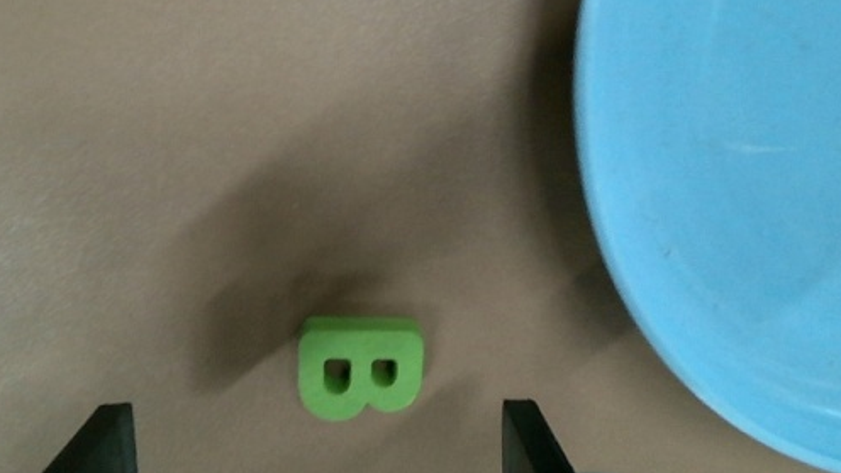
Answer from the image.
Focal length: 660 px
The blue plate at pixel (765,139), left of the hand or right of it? Right, as far as I can tell.
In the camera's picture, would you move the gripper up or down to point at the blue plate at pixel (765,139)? Go up to aim at the blue plate at pixel (765,139).
